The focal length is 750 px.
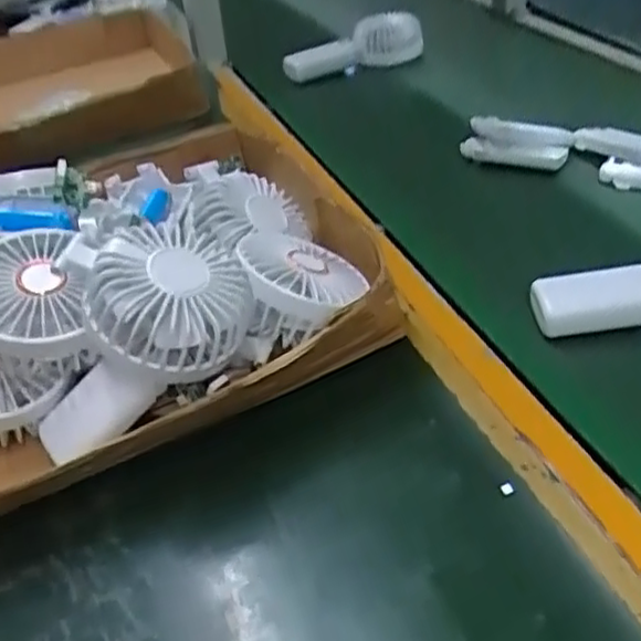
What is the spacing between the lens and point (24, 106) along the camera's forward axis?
3.127 ft

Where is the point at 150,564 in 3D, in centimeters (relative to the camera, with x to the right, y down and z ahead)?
(-8.6, 12.3, 38.0)

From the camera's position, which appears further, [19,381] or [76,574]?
[19,381]

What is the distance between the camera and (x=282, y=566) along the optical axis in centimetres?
37.4

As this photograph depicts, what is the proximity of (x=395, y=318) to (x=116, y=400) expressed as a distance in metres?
0.172

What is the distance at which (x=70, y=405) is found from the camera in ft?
1.426

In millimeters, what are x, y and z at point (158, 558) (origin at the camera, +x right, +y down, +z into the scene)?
(-82, 121, 383)

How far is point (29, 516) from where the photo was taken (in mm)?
409

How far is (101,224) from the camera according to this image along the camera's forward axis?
50.0cm

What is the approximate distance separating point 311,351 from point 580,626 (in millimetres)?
198

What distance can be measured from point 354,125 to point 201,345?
2.355 ft

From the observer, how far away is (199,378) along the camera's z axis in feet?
1.339

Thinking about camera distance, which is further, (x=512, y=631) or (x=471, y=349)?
(x=471, y=349)

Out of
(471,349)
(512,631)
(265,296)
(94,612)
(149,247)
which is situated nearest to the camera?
(512,631)

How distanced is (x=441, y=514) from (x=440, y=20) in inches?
31.65

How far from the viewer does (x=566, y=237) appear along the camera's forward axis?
0.746 metres

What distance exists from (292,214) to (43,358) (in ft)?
0.682

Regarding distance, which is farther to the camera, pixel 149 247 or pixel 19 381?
pixel 19 381

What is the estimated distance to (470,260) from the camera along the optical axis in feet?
2.788

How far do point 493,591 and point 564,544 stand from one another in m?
0.043

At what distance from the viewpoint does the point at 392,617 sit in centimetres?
33.5

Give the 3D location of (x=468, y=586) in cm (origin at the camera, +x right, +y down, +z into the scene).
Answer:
(6.8, 12.3, 34.4)

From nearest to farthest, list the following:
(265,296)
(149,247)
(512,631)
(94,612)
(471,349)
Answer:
(512,631), (94,612), (149,247), (265,296), (471,349)
